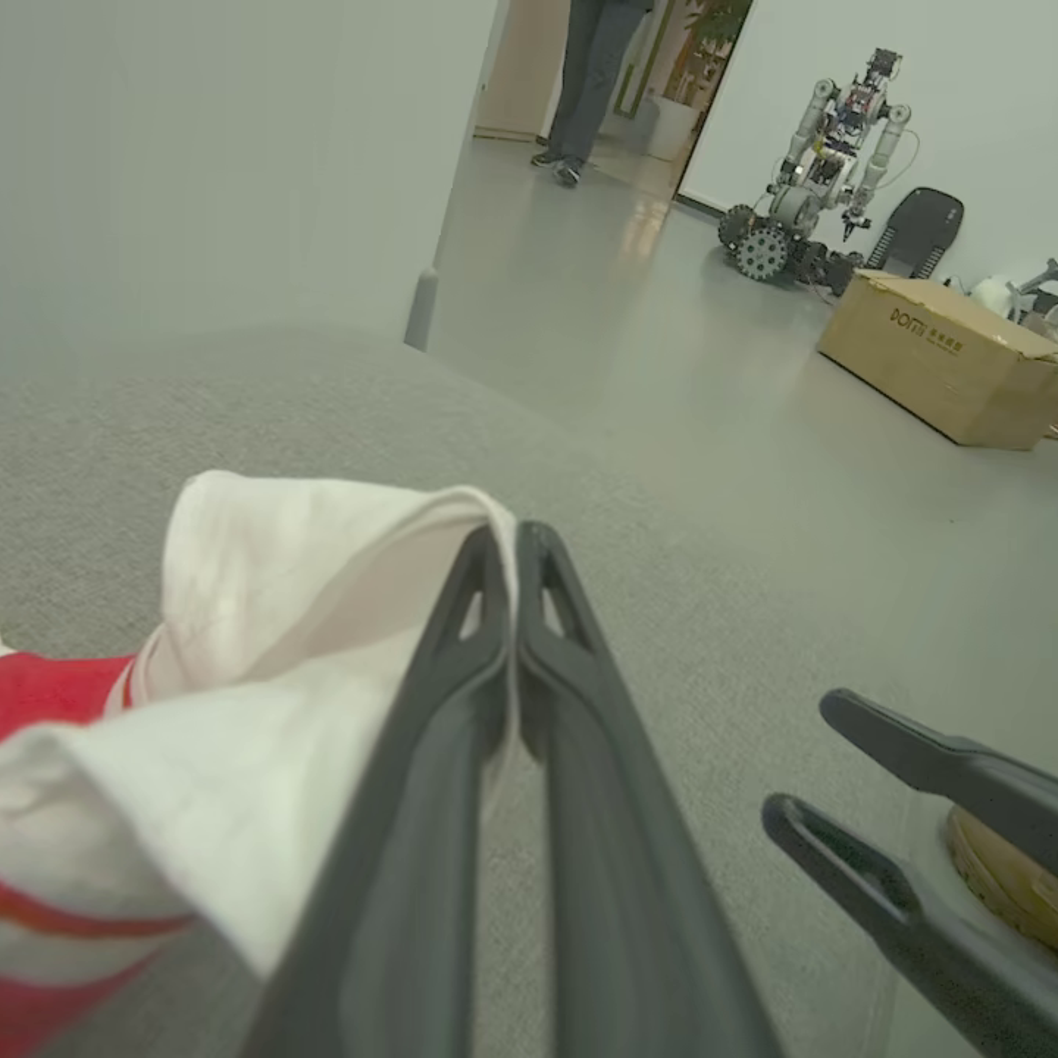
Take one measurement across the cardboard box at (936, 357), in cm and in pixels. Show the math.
Physical span ~ 74.3 cm
Endpoints: (839, 306), (1055, 419)
Apparent span = sqrt((1055 - 839)**2 + (419 - 306)**2) = 244 px
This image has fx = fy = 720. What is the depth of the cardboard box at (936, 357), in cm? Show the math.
Depth = focal length * physical span / apparent span = 720 * 74.3 / 244 = 219.2 cm
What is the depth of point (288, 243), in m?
0.86
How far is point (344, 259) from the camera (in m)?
0.95
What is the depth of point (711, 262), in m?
3.09
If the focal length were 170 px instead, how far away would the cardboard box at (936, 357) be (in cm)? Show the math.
Depth = focal length * physical span / apparent span = 170 * 74.3 / 244 = 51.8 cm
